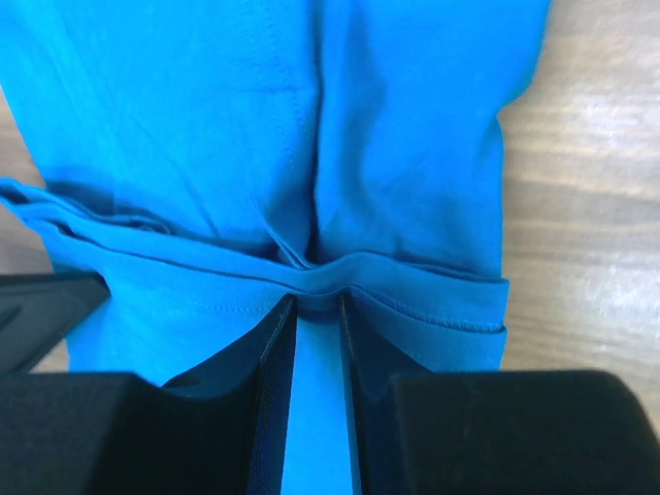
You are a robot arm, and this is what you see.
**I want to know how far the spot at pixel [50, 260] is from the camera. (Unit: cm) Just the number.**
21.8

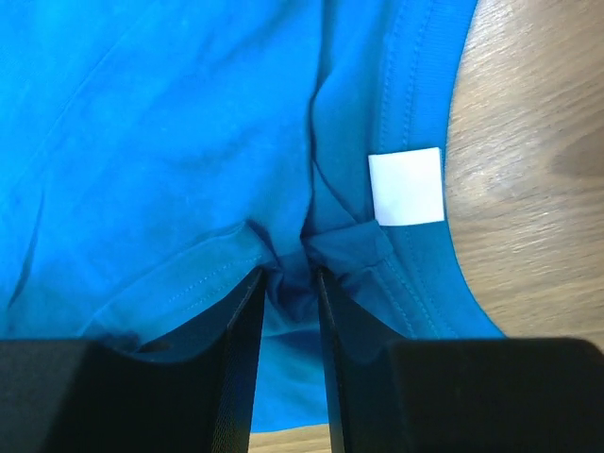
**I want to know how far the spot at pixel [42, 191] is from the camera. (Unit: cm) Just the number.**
15.7

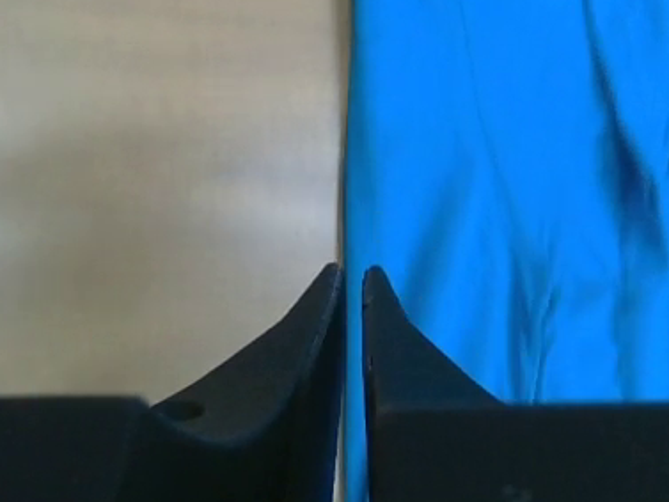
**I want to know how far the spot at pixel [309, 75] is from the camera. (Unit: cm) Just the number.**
26.4

